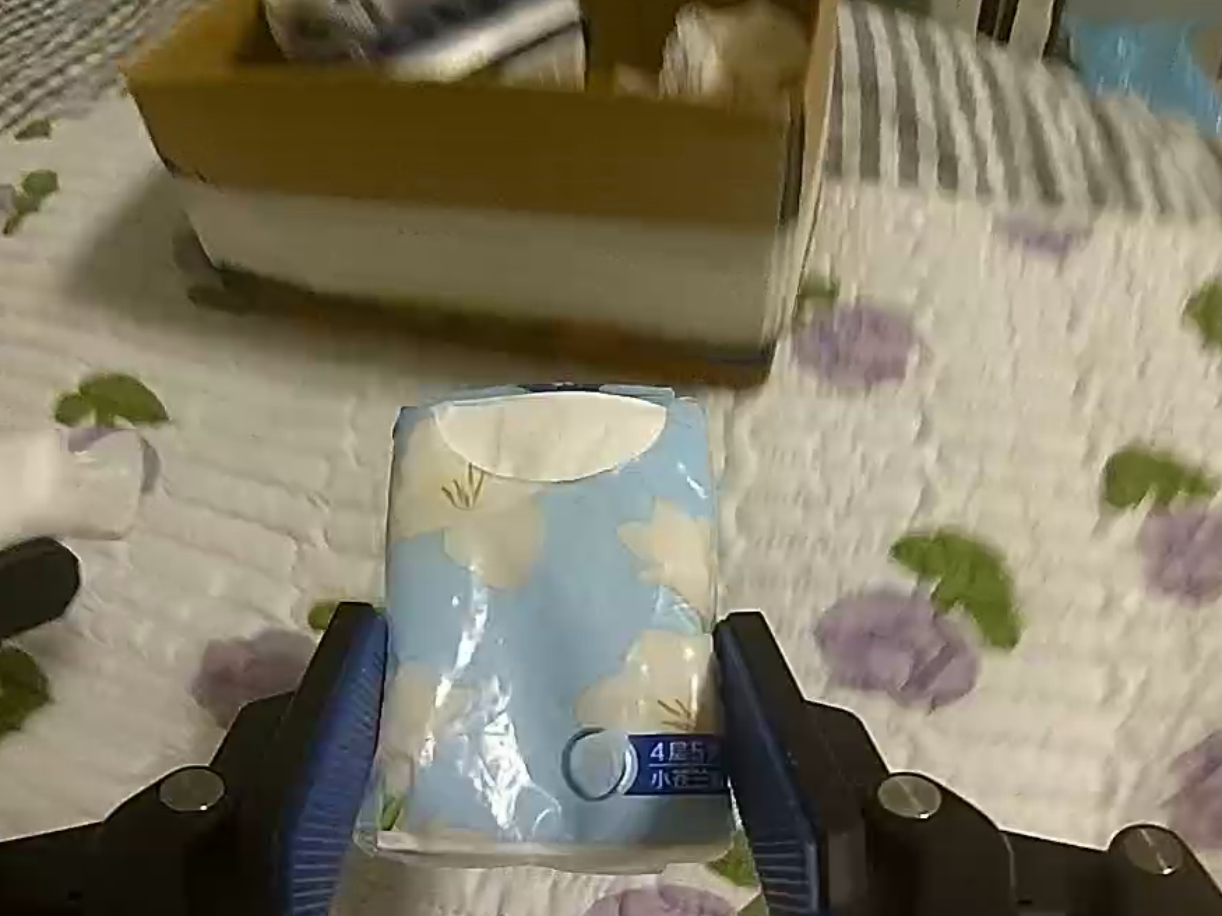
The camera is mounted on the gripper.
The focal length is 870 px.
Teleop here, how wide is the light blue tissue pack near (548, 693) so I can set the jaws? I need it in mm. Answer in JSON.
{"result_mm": 43}
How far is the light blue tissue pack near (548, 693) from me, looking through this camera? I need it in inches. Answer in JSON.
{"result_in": 4.1}
